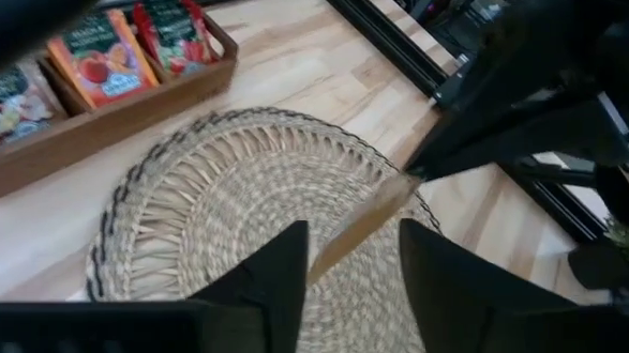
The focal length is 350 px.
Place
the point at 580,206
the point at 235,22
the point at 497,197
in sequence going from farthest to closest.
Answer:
the point at 580,206, the point at 497,197, the point at 235,22

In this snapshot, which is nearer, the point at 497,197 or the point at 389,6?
the point at 497,197

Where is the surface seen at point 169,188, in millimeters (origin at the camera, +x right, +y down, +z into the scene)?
(-133, 11, 323)

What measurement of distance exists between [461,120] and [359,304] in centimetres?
24.9

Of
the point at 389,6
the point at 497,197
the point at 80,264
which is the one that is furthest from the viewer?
the point at 389,6

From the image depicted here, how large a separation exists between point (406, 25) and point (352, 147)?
1.287ft

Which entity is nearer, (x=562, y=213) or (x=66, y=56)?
(x=66, y=56)

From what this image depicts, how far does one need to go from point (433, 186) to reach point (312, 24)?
1.056 feet

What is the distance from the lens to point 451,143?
151mm

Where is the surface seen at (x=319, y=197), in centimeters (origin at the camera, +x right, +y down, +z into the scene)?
(0.6, 2.3, 38.8)

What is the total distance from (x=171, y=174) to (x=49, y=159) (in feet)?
0.304

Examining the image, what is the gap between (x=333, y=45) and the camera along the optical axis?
1.820ft

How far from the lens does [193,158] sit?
34.9 cm

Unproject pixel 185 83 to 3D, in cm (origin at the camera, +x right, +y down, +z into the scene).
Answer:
(-12.6, -9.1, 34.3)

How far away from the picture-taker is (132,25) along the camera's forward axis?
12.96 inches

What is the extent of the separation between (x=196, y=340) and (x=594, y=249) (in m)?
0.631

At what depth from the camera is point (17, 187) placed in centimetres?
27.3

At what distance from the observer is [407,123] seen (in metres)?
0.531

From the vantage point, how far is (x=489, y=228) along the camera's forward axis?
489mm

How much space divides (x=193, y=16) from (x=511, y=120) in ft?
1.070

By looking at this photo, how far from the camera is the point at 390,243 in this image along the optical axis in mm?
396

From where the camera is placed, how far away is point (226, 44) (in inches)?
14.52

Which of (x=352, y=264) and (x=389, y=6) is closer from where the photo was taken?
(x=352, y=264)
